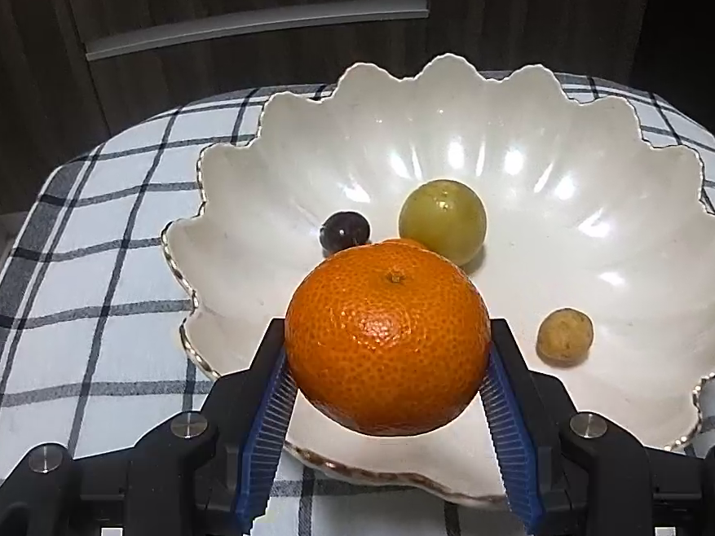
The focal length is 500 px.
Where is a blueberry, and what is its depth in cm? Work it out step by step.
Position in the image: (345, 228)
Edges: (320, 237), (368, 223)
Apparent size = √((368 − 320)² + (237 − 223)²) = 50 px
Actual size ≈ 2.7 cm
Distance = focal length × actual size / apparent size = 500 × 2.7 / 50 = 27.0 cm
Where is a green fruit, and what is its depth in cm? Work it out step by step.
Position in the image: (444, 217)
Edges: (407, 198), (484, 236)
Apparent size = √((484 − 407)² + (236 − 198)²) = 86 px
Actual size ≈ 4.5 cm
Distance = focal length × actual size / apparent size = 500 × 4.5 / 86 = 26.2 cm
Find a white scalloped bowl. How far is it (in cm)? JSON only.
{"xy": [598, 221], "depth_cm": 28.6}
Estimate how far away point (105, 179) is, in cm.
34.0
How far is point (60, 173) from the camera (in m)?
0.342
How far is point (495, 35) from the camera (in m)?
0.820
